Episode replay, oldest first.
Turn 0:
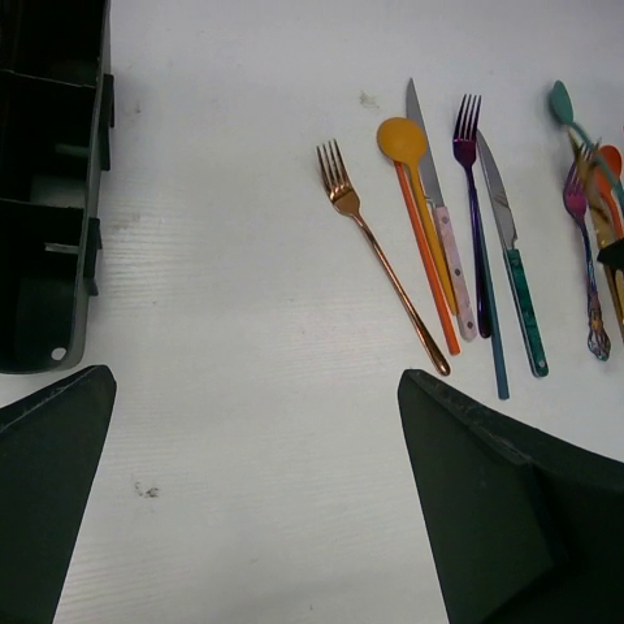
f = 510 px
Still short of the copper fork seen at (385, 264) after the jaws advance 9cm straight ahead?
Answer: Yes.
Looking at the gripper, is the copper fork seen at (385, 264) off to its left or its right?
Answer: Right.
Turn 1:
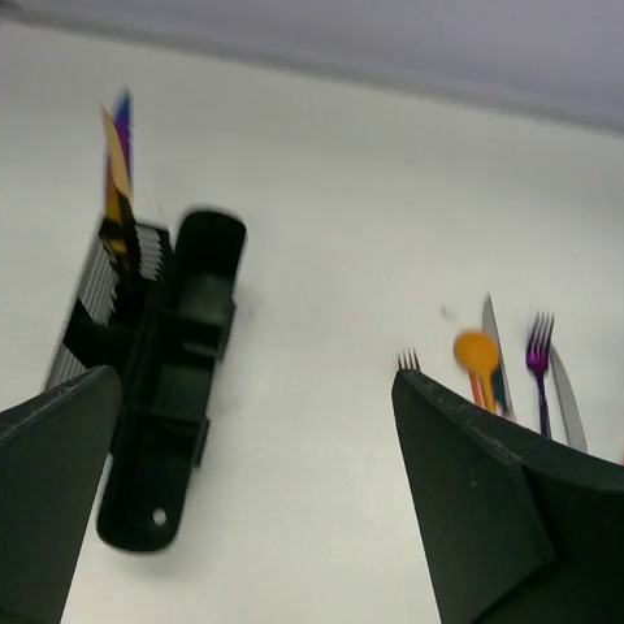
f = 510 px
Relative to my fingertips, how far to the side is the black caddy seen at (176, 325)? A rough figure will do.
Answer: Left: 7cm.
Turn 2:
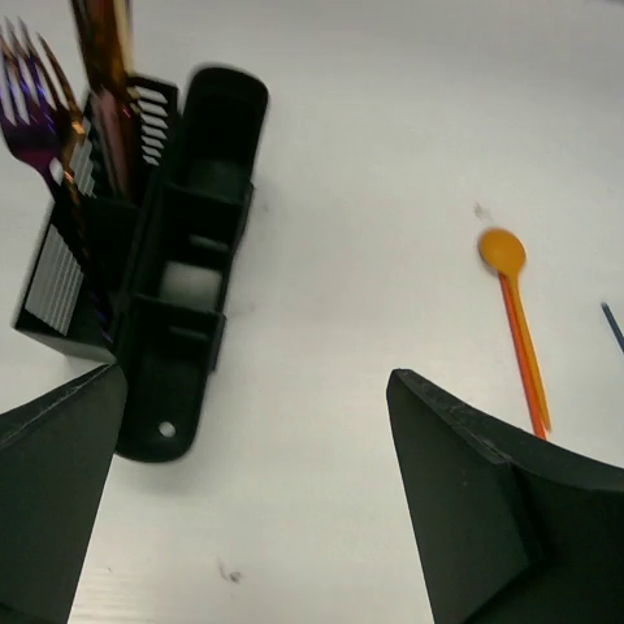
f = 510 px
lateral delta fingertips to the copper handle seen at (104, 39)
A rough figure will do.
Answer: Left: 8cm.
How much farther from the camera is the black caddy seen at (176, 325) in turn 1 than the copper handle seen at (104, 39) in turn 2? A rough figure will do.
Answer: 13cm.
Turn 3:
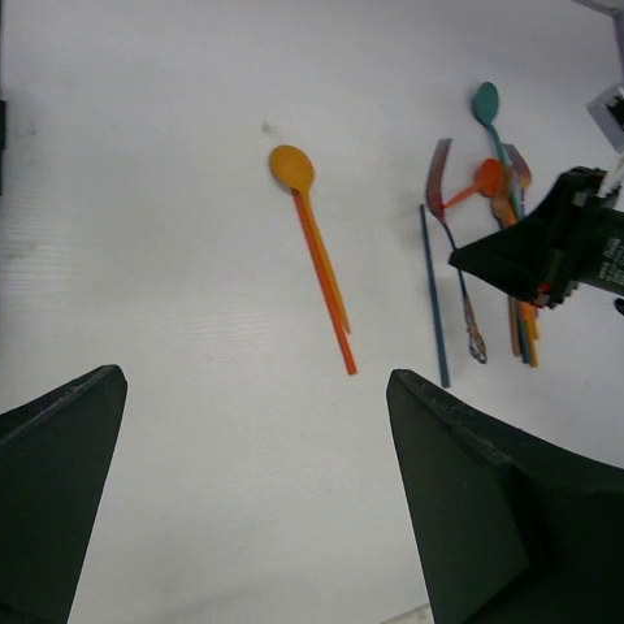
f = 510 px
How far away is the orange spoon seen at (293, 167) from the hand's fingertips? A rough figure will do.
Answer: 33cm.
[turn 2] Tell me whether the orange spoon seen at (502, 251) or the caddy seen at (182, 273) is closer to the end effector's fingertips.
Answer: The caddy.
